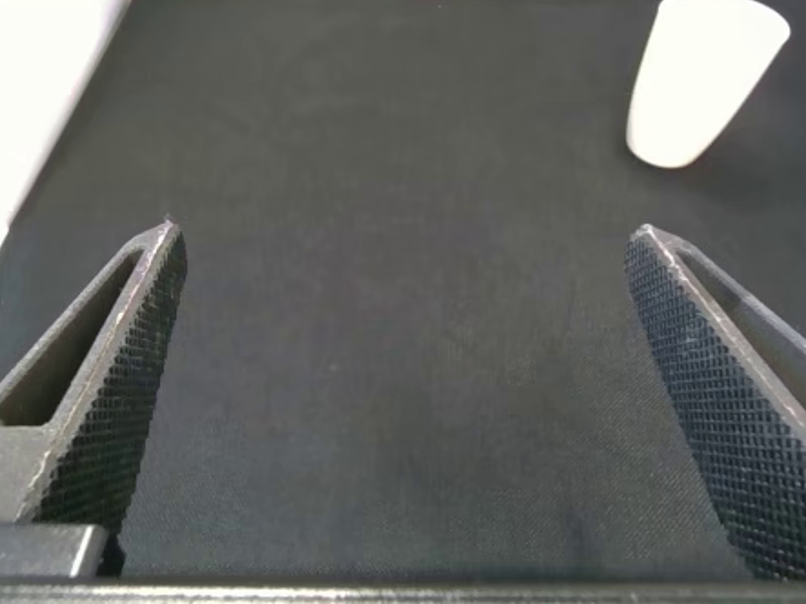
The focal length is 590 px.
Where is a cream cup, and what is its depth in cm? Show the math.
Position in the image: (699, 75)
Opposite edges: (647, 44), (739, 106)
Span in pixels = sqrt((739 - 647)^2 + (106 - 44)^2) = 111 px
True span: about 7.3 cm
Depth = focal length * true span / span in pixels = 590 * 7.3 / 111 = 38.8 cm
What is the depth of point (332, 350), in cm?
34.4
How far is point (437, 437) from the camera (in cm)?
31.0
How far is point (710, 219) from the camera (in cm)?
40.7
